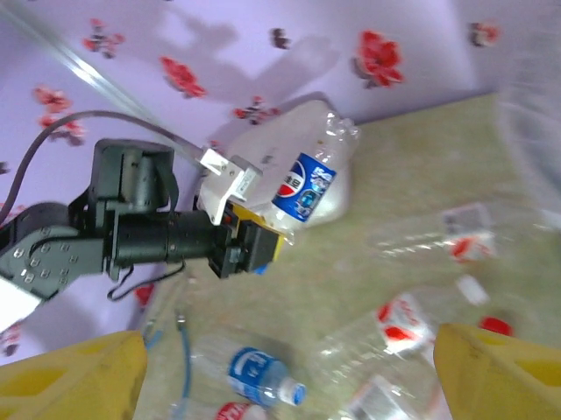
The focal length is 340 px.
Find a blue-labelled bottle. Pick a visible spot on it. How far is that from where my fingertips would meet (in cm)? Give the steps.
Where the fingertips would meet: at (289, 344), depth ≈ 9.3 cm
Blue-labelled bottle: at (256, 375), depth ≈ 46.8 cm
Forward = object depth − fingertip depth = 46.8 − 9.3 = 37.5 cm
Right of the fingertips ≈ -3.8 cm
Down from the fingertips ≈ 19.1 cm
Straight-line distance = √(forward² + right² + down²) = √(37.5² + (-3.8)² + 19.1²) = 42.3 cm
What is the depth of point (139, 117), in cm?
88.7
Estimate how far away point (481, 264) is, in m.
0.427
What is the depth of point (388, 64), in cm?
57.6
